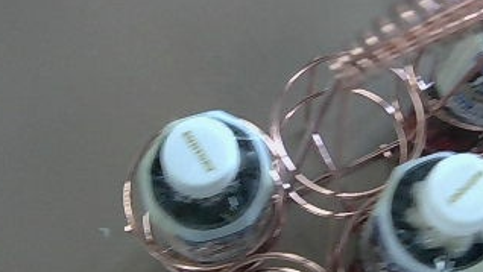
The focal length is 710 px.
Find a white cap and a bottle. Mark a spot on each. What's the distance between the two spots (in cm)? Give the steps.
White cap: pixel (198, 152), depth ≈ 31.4 cm
Bottle: pixel (438, 228), depth ≈ 29.6 cm
Gap across the image ≈ 10.8 cm
Depth gap = 31.4 - 29.6 = 1.8 cm
Distance = √(gap across the image² + depth gap²) = √(10.8² + 1.8²) = 10.9 cm
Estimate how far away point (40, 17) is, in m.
0.50
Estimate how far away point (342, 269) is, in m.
0.44
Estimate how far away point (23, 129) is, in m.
0.48
